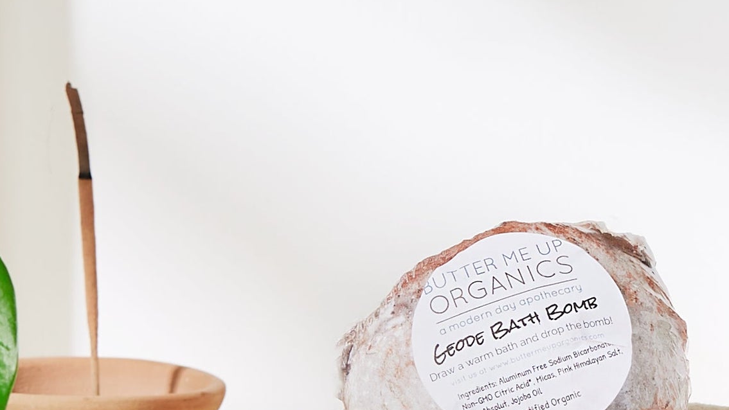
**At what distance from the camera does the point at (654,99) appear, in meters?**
0.848

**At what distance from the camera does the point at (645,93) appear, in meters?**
0.847

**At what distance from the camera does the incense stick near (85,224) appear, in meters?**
0.772

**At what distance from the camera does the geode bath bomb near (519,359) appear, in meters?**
0.642

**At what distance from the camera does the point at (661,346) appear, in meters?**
0.653

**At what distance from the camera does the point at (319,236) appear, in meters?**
0.861

